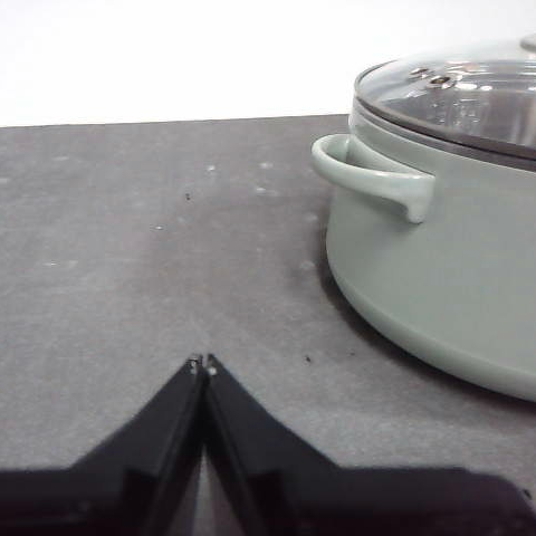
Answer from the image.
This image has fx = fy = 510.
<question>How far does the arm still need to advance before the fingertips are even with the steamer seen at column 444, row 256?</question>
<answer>about 117 millimetres</answer>
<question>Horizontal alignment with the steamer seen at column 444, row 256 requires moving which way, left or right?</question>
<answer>right</answer>
